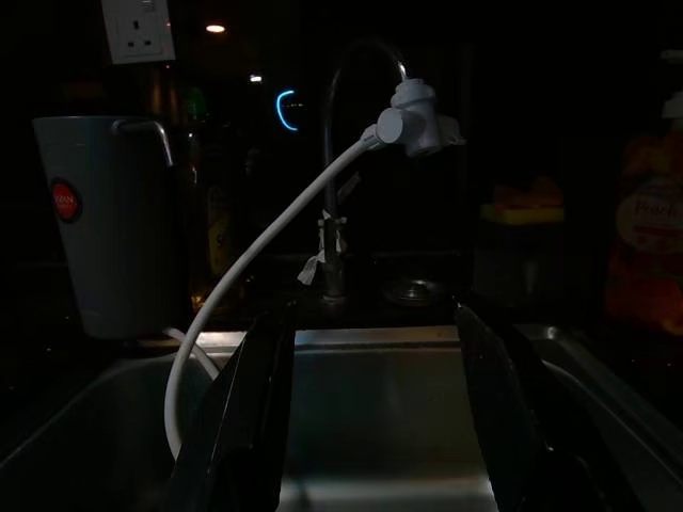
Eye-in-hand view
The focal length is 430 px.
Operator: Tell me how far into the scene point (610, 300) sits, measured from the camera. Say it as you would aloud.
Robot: Four hundred seventy-three millimetres
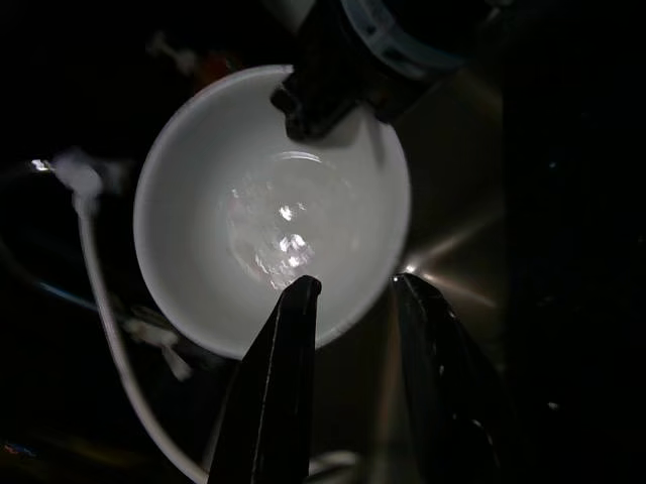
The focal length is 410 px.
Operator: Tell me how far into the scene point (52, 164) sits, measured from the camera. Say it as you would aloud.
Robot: Three hundred sixty-nine millimetres
